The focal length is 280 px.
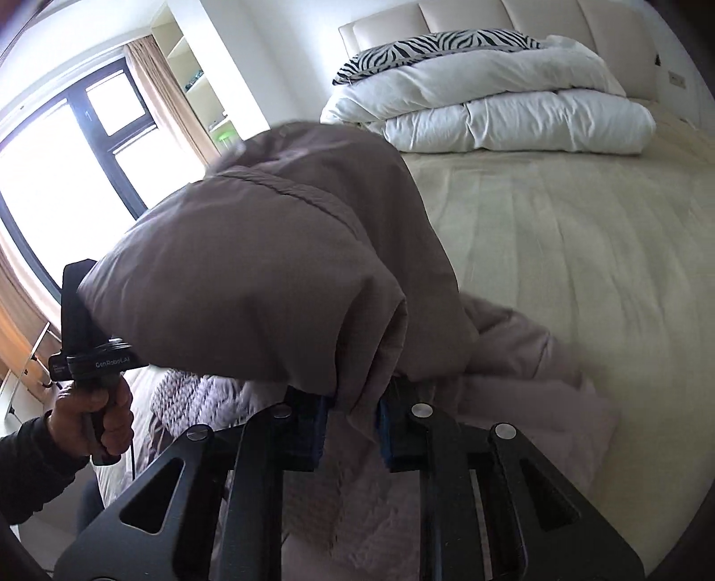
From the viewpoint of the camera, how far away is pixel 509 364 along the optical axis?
0.191 metres

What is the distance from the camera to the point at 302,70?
144.4 centimetres

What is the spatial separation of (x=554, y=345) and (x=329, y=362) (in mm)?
220

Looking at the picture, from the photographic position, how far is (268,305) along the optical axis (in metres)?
0.071

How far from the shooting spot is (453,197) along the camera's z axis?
477mm

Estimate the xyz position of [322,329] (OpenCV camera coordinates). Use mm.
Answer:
(-8, 12, 75)

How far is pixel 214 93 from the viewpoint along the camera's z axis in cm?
151.8

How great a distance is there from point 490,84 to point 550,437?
677mm

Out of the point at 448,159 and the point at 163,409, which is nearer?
the point at 163,409

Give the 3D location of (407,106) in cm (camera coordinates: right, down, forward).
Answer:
(14.5, -46.2, 59.3)

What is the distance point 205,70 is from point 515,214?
6.688ft

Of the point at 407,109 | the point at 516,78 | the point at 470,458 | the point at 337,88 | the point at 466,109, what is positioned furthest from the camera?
the point at 337,88

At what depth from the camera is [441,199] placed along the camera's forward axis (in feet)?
1.591

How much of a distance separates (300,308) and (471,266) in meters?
0.325

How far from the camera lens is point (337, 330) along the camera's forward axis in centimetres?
7.6

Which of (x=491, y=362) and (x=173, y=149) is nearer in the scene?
(x=491, y=362)

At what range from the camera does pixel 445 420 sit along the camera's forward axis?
6.9cm
